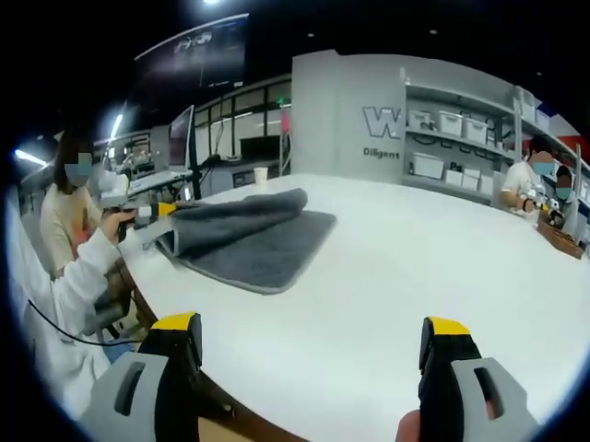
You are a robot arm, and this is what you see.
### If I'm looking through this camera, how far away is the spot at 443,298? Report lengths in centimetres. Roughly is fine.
Approx. 22 centimetres

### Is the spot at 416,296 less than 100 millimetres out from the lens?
Nope

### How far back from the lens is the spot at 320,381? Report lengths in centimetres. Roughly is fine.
Approx. 14 centimetres

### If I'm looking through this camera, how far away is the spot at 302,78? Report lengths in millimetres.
Approx. 2373 millimetres

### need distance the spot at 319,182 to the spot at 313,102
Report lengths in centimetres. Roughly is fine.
Approx. 224 centimetres

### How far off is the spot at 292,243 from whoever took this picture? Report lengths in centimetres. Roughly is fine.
Approx. 38 centimetres

